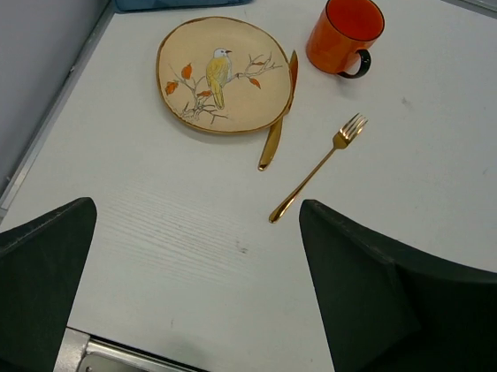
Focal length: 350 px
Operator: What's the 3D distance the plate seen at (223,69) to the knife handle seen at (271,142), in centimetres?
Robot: 13.0cm
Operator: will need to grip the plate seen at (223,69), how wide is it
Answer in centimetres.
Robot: 19.2cm
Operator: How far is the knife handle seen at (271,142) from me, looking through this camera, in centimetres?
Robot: 48.2cm
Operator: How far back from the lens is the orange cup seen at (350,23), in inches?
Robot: 20.2in
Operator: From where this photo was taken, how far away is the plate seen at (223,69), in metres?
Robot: 0.507m
